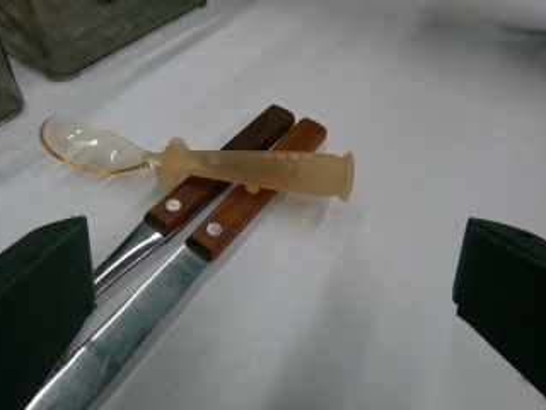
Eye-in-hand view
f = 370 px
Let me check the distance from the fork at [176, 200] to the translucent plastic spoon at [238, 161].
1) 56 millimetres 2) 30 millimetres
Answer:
2
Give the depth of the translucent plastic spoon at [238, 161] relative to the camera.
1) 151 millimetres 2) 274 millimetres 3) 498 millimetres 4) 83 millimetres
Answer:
1
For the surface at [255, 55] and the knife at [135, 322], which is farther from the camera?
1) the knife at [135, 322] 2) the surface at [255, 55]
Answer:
2
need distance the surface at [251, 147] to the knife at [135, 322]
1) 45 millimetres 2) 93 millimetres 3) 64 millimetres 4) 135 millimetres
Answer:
2
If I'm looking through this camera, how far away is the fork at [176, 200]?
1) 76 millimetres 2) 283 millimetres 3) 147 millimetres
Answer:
3
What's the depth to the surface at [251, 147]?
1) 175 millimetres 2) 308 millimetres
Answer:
1
